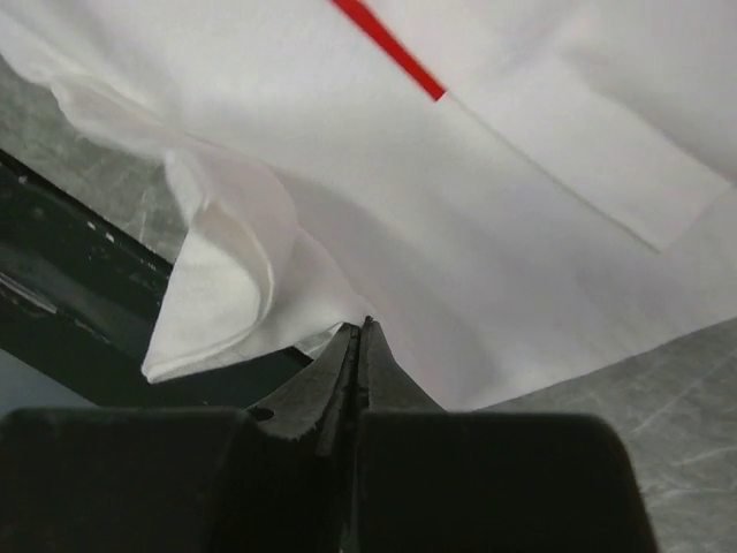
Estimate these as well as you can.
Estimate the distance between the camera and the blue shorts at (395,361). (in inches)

I can't find the blue shorts in this picture.

